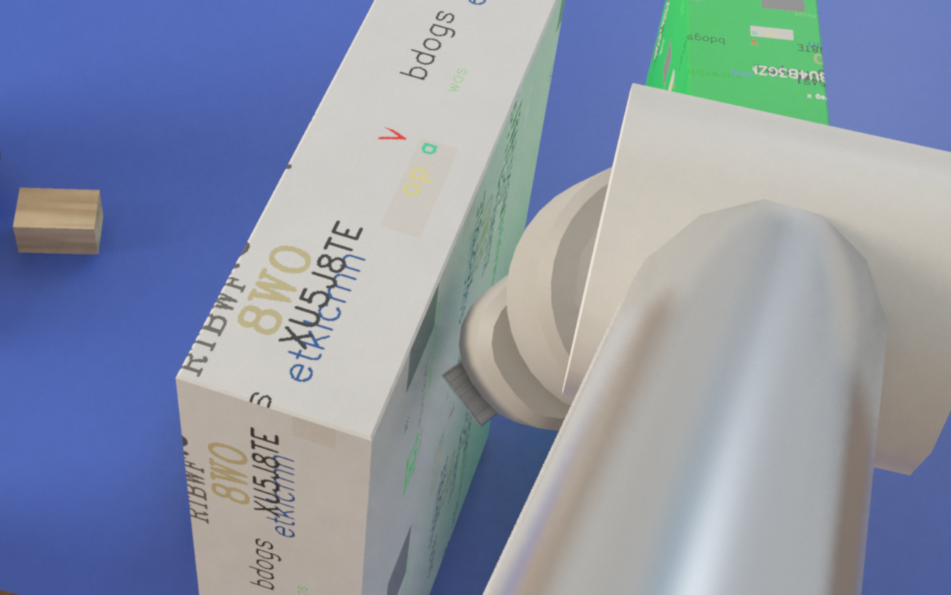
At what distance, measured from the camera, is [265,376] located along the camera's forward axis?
0.450m

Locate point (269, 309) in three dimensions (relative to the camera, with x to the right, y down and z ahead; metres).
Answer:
(-0.059, 0.003, 0.463)

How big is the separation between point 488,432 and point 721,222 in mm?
511

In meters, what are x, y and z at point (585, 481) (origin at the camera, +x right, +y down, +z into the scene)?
(0.015, 0.025, 0.217)

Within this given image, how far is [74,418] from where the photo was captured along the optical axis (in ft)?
2.596

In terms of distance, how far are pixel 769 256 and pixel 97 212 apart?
2.027 ft

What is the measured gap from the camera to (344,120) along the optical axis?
509mm

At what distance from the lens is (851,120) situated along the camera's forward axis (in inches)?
37.73

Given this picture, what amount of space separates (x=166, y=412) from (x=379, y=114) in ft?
1.086

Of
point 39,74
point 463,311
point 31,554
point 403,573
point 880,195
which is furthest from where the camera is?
point 39,74

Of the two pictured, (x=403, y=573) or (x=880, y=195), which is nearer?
(x=880, y=195)

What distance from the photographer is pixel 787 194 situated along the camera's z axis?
1.004ft

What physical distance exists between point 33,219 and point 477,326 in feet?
1.465

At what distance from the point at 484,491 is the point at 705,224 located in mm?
501

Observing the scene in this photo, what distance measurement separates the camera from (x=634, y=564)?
7.62 inches

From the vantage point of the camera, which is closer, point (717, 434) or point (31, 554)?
point (717, 434)

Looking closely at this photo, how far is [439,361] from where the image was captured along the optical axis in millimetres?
531

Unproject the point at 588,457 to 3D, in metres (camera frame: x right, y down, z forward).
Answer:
(0.016, 0.022, 0.226)

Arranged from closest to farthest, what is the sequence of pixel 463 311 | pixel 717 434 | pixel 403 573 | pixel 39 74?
pixel 717 434, pixel 463 311, pixel 403 573, pixel 39 74

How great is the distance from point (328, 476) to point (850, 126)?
0.578 metres

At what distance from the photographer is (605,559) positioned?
196mm

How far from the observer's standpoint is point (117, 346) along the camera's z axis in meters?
0.818

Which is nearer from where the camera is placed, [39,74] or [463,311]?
[463,311]
